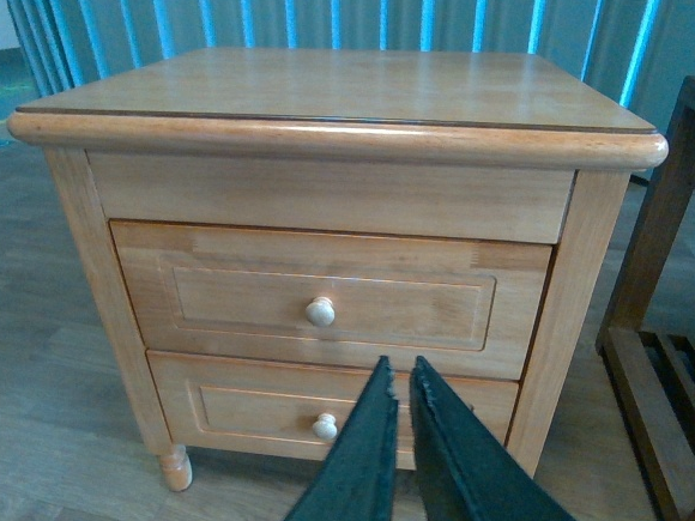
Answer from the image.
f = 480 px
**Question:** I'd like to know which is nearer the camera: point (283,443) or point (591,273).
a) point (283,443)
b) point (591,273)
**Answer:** b)

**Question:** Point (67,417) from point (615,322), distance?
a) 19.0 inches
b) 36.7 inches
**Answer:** b)

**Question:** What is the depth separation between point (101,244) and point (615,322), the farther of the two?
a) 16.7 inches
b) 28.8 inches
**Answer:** a)

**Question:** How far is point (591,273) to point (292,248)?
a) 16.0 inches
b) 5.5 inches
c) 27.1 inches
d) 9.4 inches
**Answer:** d)

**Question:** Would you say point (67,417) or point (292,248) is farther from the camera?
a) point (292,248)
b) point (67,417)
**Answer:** b)

